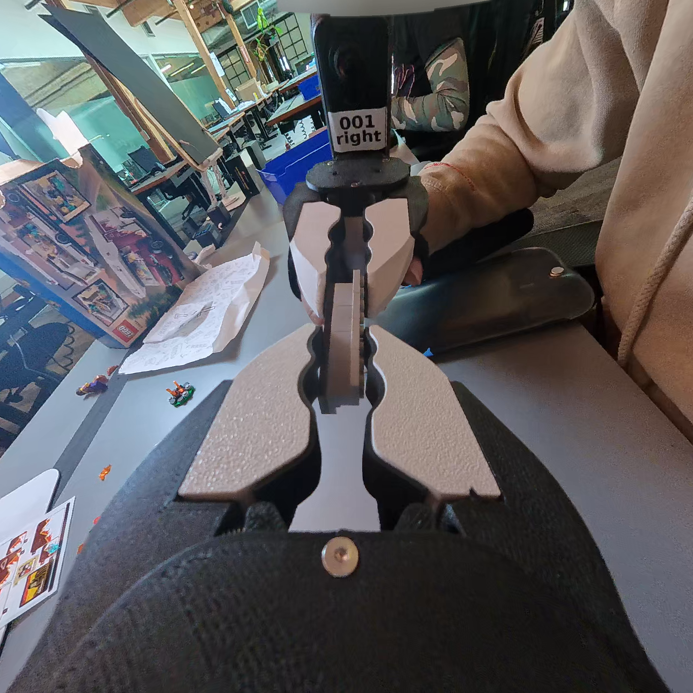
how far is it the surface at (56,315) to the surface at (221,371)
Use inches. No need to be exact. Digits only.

111

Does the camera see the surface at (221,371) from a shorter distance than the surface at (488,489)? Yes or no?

no

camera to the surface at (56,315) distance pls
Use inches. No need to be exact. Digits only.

90

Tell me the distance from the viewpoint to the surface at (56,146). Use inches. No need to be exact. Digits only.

152

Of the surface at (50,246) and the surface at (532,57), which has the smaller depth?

surface at (532,57)

